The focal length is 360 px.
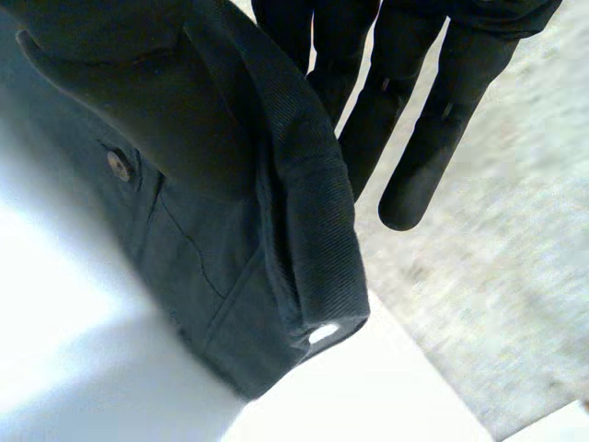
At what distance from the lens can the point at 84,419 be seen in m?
0.151

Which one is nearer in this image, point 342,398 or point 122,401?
point 122,401

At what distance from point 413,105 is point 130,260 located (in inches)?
17.70

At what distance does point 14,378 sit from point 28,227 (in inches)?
3.33

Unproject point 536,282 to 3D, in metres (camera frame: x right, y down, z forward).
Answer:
(0.303, 0.080, 0.445)

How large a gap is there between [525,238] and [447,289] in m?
0.116

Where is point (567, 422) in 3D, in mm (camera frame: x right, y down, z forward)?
(303, 224, 395)

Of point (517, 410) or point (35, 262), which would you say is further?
point (517, 410)

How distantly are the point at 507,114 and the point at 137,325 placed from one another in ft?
1.616

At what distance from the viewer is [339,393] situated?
0.964 ft

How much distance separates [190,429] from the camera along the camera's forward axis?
180 millimetres

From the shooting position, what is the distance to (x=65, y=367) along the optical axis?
0.160m

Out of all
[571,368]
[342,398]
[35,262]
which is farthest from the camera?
[571,368]

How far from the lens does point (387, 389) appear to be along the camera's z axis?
1.175ft

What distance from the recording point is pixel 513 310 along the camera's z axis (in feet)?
1.492

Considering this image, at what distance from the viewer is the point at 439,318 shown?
0.495 m

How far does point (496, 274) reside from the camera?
466 mm

